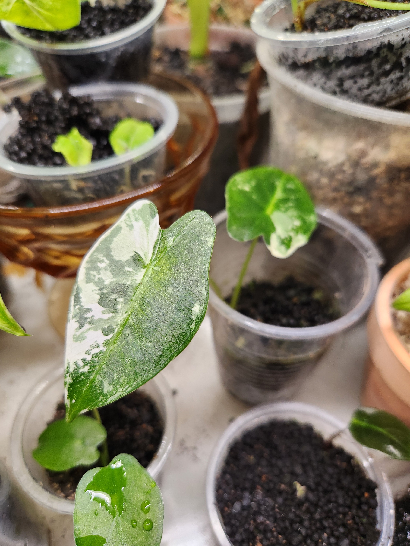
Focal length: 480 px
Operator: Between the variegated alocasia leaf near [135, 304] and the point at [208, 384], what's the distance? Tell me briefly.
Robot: Roughly 13.7 cm.
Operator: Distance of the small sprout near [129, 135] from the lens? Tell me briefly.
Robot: It's about 22.3 cm away.
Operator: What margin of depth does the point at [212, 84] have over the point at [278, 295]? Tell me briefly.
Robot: The point at [212, 84] is 6.8 cm farther back.
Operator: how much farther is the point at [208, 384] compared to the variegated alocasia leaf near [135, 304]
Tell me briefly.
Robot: I'd say 12.3 cm.
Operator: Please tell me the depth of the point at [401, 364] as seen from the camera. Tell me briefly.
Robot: Close to 19.5 cm.
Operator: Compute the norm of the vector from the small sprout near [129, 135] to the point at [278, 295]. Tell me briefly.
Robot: It comes to 11.4 cm.
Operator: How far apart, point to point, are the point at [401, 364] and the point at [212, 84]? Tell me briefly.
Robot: That's roughly 22.7 cm.
